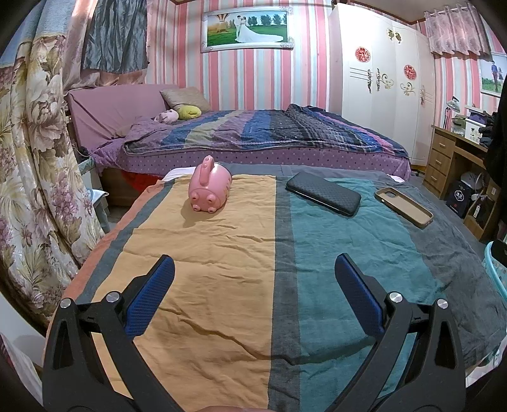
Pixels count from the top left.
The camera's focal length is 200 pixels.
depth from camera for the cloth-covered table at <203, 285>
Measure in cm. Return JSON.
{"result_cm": 20.4}
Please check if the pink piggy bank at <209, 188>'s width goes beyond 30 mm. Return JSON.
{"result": true}
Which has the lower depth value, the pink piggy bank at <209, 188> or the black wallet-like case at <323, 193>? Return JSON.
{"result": "pink piggy bank"}
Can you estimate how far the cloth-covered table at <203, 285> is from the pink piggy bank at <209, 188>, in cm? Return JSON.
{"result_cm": 16.5}
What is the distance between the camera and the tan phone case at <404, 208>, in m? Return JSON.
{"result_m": 0.330}
